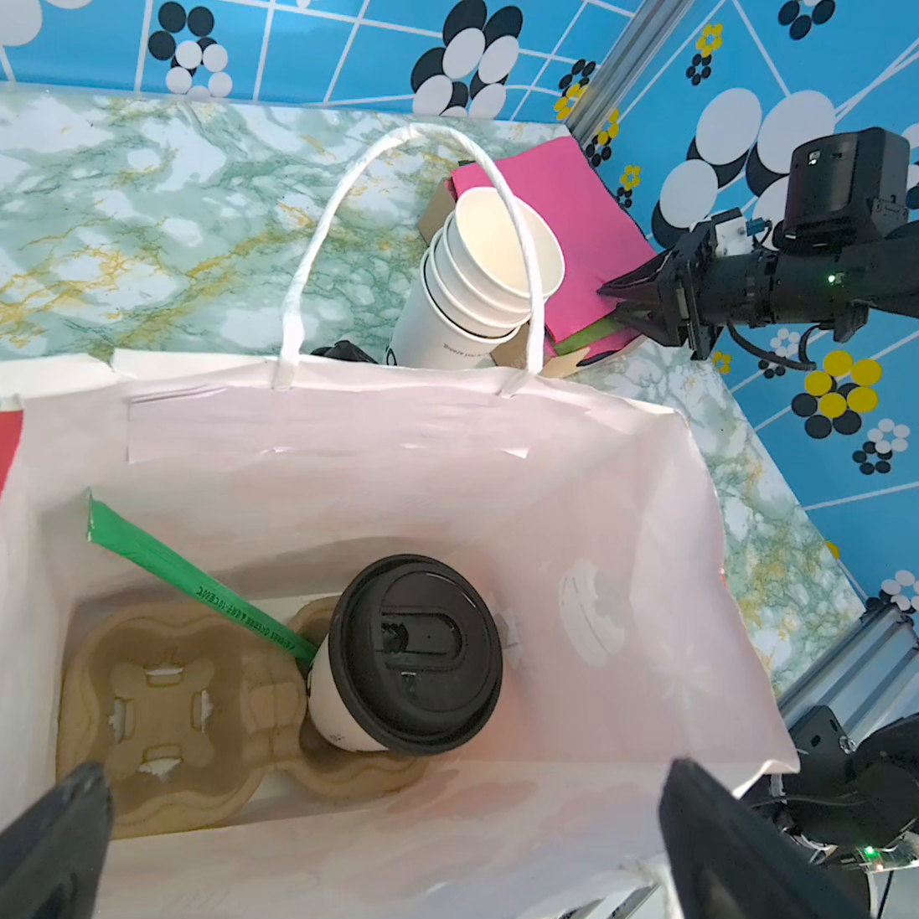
> For a person standing opposite the camera and facing it, which side of the takeout coffee at (405, 652) is the brown carrier at (171, 704) on from their point of view, right or left?
Right.
> From the viewpoint of someone facing the lens, which side is the brown carrier at (171, 704) on when compared to the takeout coffee at (405, 652), right or left?
Right.
> Would turning the camera to the right make the green straw at (196, 591) drift toward the edge of the frame?
Yes.
